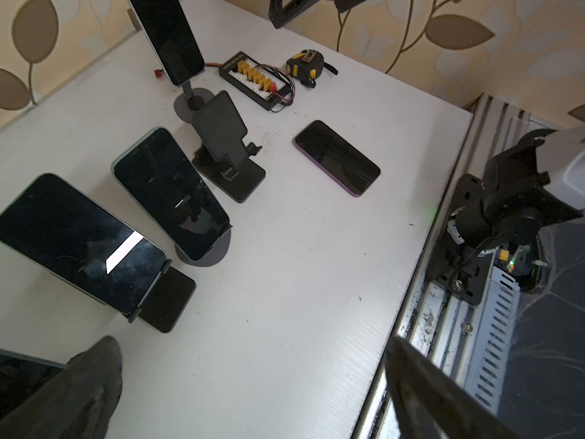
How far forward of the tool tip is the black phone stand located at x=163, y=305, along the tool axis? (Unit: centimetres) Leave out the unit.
19.6
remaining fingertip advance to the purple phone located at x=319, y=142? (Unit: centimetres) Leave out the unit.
39.9
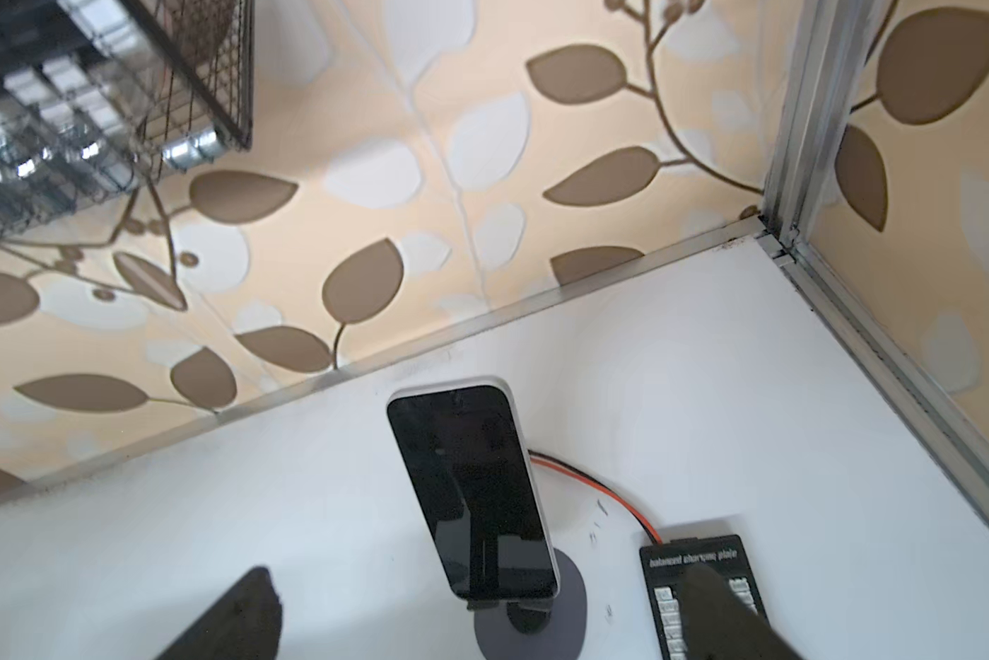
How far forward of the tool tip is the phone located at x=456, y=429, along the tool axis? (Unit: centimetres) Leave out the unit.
14.2
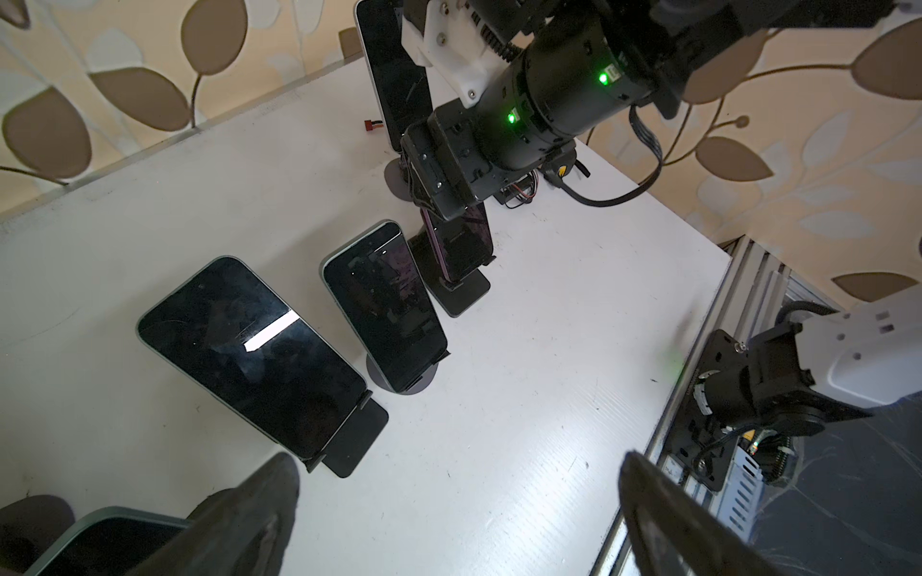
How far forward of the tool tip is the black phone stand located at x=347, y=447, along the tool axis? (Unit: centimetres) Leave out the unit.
16.2
